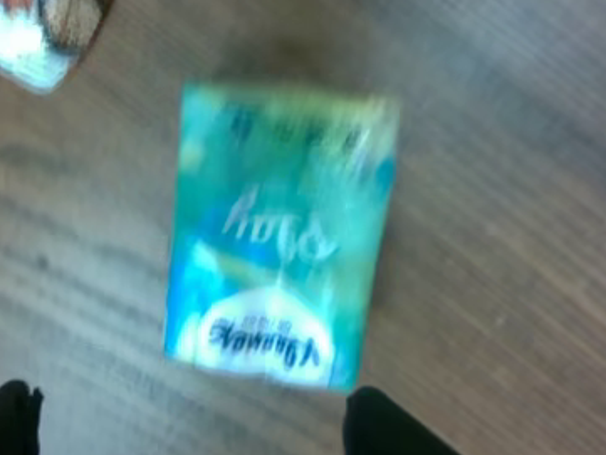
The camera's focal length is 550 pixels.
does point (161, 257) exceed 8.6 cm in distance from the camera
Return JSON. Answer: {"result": true}
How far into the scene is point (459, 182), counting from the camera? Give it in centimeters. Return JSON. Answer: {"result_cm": 15.4}
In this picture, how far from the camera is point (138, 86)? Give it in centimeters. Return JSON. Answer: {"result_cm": 14.9}
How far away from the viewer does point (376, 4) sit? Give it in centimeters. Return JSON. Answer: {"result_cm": 14.1}
